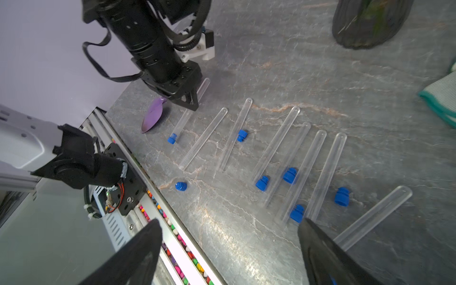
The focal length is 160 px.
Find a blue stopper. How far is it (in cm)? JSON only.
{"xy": [341, 200], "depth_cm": 20.9}
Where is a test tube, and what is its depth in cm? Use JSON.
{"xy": [197, 146], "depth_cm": 33.8}
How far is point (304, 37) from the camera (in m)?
0.346
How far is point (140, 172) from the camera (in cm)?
37.4
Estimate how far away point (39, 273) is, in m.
0.367
